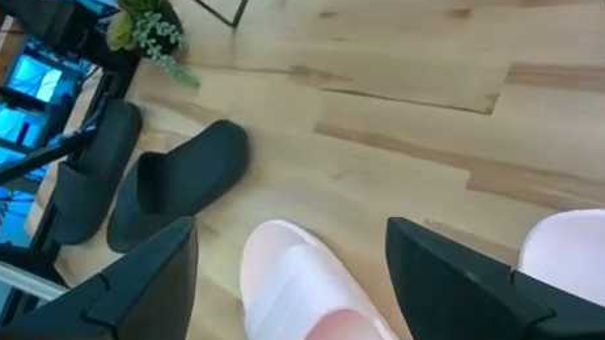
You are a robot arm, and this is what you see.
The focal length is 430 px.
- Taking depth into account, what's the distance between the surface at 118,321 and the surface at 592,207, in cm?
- 29.8 cm.
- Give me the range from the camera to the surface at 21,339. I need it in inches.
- 1.5 in.
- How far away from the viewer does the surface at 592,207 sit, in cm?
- 27.6 cm.
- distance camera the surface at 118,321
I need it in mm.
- 58 mm.
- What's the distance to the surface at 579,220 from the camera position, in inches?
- 9.9 in.
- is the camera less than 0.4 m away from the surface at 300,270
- Yes.
